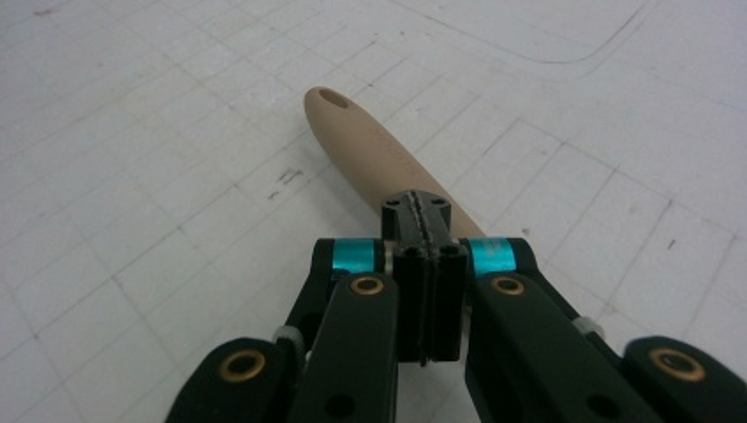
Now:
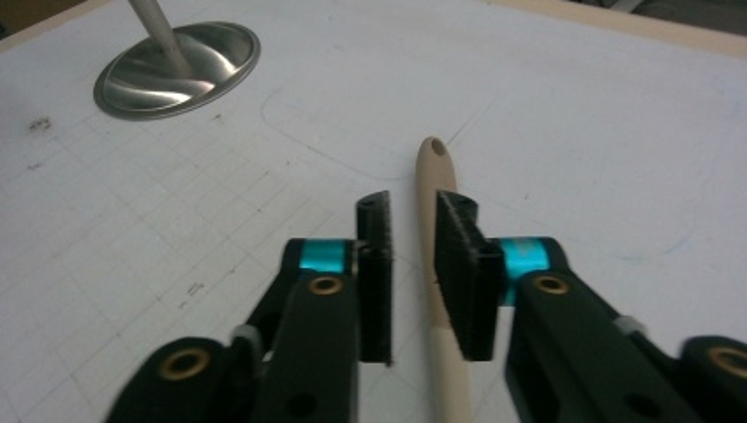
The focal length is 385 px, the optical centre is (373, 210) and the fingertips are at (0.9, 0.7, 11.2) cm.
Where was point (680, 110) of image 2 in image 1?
out of view
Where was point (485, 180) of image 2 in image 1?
[688, 73]
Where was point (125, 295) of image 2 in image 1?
[186, 176]
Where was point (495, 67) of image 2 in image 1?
out of view
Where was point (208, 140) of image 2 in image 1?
[285, 0]
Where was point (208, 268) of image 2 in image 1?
[306, 151]
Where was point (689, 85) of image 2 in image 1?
out of view
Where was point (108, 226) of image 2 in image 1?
[153, 89]
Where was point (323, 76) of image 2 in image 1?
out of view
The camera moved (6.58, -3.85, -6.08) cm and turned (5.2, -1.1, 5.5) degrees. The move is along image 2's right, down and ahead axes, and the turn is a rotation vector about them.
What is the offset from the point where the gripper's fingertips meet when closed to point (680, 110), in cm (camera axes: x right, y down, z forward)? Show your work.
Same point in image 1: out of view, so can't triangulate
Depth ≈ 24.1 cm
Right of the camera ≈ 19.5 cm
Down from the camera ≈ -6.4 cm
Offset = (right, down, depth) − fingertips = (19.5, -6.4, 24.1) − (0.9, 0.7, 11.2) = (18.6, -7.1, 12.9) cm
Between the fingers? no
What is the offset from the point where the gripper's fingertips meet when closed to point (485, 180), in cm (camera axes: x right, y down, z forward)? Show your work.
Same point in image 1: (688, 73)
Lens distortion: small
Without the rotation = (688, 73) rotated by (-5.2, 1.1, -5.5) degrees = (678, 80)
Disparity in x = 678 − 485 = 193 px
Pixels from centre = 678 − 373 = 305 px
Depth = (focal length × move right − pixels from centre × move ahead) ÷ disparity = (385 × 6.58 − 305 × (-6.08)) ÷ 193 = (2533.3 − (-1854.4)) ÷ 193 = 4387.7 ÷ 193 = 22.7 cm
Right of the camera = (x − centre x) × depth ÷ focal length = (485 − 373) × 22.7 ÷ 385 = 6.6 cm
Down from the camera = (y − centre y) × depth ÷ focal length = (180 − 210) × 22.7 ÷ 385 = -1.8 cm
Offset = (right, down, depth) − fingertips = (6.6, -1.8, 22.7) − (0.9, 0.7, 11.2) = (5.7, -2.5, 11.5) cm
Between the fingers? no
